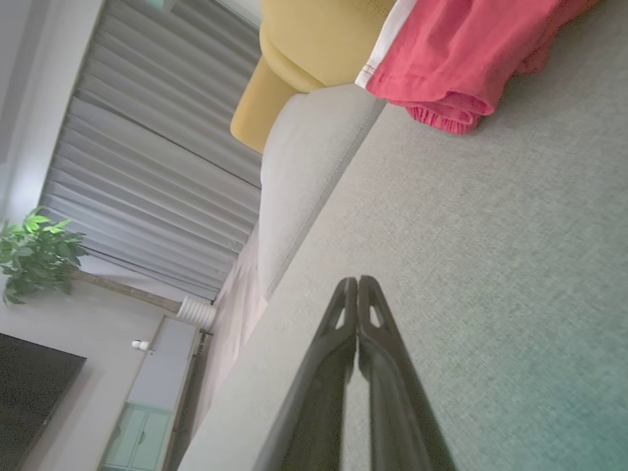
<question>In terms of distance to the camera, which is greater: the plant at column 34, row 256 or the garment at column 460, row 59?</question>
<answer>It's the plant.</answer>
<question>Depth to point column 441, row 213, please. Answer in meters.</question>
<answer>Close to 0.202 m.</answer>
<question>What's the depth to point column 309, row 83, in meters?</question>
<answer>The camera is 1.718 m from point column 309, row 83.</answer>
